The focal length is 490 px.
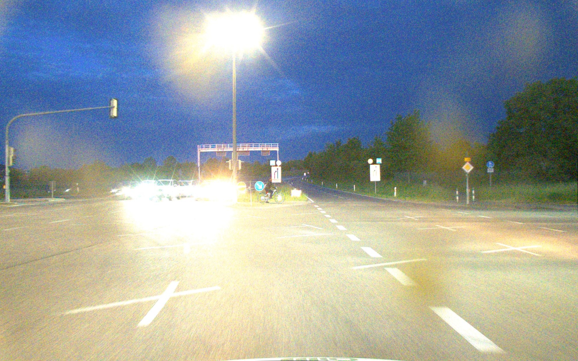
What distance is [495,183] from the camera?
1913 inches

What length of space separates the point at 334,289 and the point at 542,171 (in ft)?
163

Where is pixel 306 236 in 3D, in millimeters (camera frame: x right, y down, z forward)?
(365, 1628, 13957)

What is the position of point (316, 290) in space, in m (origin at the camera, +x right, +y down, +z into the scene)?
(0.33, 1.55, 6.99)

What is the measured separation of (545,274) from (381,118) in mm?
55041

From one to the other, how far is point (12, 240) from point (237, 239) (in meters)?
5.85

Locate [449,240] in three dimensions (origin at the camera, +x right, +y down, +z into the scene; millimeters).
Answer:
(4327, 1652, 13478)

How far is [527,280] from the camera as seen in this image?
7.90 metres

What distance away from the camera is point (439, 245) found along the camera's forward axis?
484 inches

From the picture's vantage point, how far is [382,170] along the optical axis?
249 ft

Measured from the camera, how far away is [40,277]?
25.2 feet

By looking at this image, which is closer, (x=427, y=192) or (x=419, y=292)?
(x=419, y=292)

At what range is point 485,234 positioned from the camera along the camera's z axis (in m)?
14.9

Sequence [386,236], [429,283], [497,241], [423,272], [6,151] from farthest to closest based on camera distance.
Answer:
[6,151] > [386,236] > [497,241] > [423,272] > [429,283]

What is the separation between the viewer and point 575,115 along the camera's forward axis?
1778 inches

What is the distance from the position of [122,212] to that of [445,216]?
15816 millimetres

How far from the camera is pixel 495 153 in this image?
48.3 m

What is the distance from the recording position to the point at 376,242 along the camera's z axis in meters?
12.7

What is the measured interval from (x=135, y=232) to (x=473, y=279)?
34.3ft

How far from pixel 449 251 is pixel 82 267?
25.6 feet

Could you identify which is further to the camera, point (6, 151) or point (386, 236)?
point (6, 151)

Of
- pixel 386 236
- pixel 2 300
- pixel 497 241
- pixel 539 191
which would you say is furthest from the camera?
pixel 539 191

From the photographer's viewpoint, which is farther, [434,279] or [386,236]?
[386,236]
